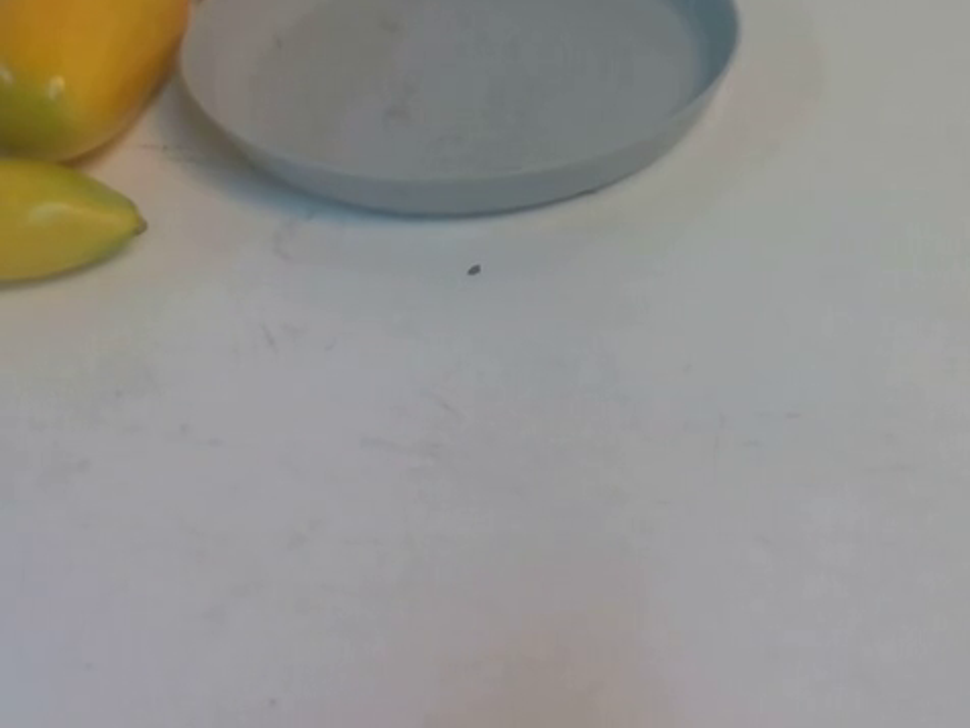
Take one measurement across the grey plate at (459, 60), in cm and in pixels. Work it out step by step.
Real size ~ 19.0 cm
Opposite edges: (182, 60), (728, 60)
Size in pixels = 728 - 182 = 546 px
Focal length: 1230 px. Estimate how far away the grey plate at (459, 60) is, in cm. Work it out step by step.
Distance = focal length * real size / size in pixels = 1230 * 19.0 / 546 = 42.8 cm
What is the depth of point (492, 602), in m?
0.283
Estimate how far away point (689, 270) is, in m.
0.374
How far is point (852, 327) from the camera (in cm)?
35.6
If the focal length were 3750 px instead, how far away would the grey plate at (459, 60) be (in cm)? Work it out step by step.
Distance = focal length * real size / size in pixels = 3750 * 19.0 / 546 = 130.5 cm
